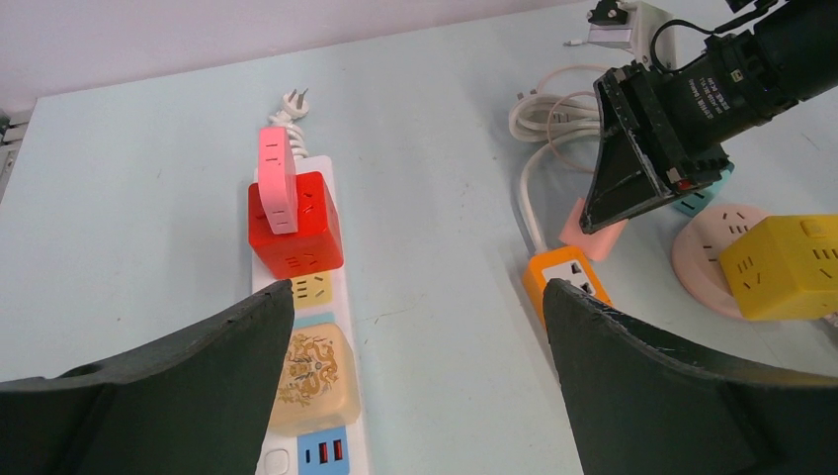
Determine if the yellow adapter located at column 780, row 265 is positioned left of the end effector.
no
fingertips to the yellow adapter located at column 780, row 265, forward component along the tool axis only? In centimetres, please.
roughly 9.0 cm
